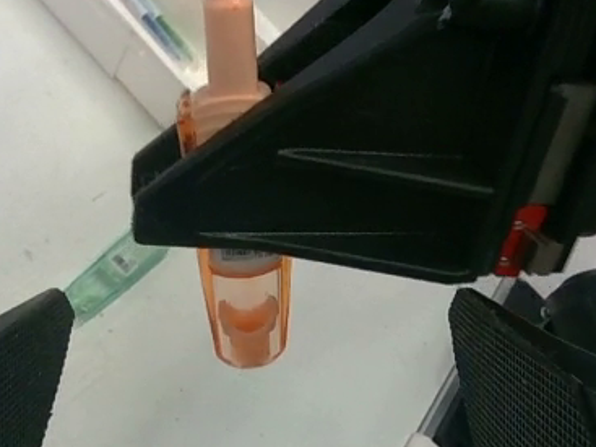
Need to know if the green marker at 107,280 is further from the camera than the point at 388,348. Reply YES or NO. NO
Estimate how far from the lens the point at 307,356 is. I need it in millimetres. 440 mm
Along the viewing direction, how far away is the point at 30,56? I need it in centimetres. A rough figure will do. 45 cm
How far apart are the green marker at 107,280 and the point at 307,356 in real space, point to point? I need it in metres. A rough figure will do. 0.15 m
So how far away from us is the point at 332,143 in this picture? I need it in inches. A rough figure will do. 5 in
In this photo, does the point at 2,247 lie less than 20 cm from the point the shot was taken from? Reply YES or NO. NO
